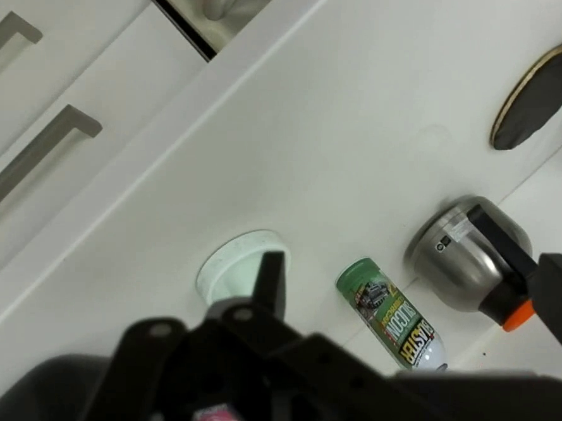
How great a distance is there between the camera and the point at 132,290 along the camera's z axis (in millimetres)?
425

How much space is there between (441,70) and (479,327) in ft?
1.678

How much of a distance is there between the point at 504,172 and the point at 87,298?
2.151ft

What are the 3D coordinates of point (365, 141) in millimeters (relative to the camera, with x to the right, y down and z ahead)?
(87, -71, 471)

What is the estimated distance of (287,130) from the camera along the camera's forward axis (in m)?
0.395

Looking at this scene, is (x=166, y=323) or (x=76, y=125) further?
(x=76, y=125)

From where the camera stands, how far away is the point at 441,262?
2.235ft

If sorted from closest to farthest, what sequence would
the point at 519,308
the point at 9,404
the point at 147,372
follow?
the point at 147,372 → the point at 9,404 → the point at 519,308

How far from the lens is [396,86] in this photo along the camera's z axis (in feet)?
1.435

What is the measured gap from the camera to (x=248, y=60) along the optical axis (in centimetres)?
34.1

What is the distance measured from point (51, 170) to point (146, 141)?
6.11 inches

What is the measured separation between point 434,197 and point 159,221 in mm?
425

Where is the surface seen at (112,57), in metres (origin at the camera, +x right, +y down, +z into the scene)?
(-0.166, -0.153, 0.480)

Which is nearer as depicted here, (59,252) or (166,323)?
(166,323)

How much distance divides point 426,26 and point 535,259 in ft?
1.840

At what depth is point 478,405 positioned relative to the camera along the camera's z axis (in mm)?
84

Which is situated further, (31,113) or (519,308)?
(519,308)

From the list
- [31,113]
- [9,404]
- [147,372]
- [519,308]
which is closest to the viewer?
[147,372]

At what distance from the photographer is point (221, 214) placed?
0.421 m

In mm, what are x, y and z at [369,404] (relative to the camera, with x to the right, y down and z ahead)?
(15, 33, 77)

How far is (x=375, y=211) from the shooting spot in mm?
586

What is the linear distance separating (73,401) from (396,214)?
0.431 m

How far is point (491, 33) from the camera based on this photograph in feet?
1.522
